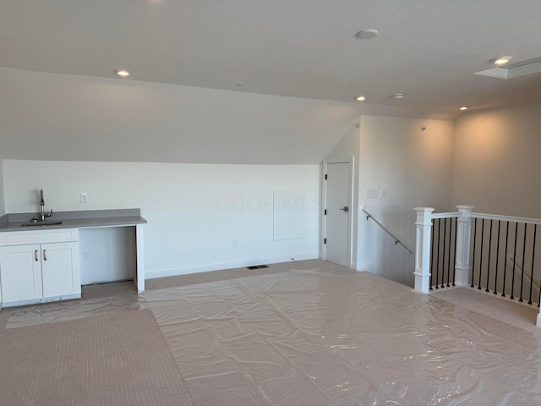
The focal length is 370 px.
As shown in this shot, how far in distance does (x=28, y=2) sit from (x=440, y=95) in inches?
174

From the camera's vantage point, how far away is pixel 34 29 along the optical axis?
8.26ft

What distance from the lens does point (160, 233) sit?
520 cm

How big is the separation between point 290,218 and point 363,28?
390cm

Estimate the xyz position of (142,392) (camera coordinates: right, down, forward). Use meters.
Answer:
(-0.88, 1.29, 2.50)

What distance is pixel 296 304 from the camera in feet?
13.6

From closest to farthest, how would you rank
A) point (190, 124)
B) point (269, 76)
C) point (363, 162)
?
point (269, 76) < point (190, 124) < point (363, 162)

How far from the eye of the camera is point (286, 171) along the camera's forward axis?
19.8 ft

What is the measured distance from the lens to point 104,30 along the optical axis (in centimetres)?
257

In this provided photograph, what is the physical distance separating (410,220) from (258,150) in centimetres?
284

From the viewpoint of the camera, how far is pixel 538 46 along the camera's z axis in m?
2.99

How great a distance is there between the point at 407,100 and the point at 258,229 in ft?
9.52

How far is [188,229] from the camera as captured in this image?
538cm

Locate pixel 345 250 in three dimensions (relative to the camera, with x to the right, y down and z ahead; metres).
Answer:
(1.20, 0.77, 5.87)

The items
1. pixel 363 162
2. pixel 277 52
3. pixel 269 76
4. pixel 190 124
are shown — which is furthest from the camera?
pixel 363 162

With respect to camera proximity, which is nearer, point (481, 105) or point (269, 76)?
point (269, 76)

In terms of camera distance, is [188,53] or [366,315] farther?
[366,315]

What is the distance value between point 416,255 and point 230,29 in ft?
11.7

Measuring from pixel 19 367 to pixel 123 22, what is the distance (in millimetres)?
2657

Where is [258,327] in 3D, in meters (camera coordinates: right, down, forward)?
(-0.12, 1.21, 3.54)

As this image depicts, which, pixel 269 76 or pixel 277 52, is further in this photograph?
pixel 269 76

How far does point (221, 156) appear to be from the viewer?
5.39m

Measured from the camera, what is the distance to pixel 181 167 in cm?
528
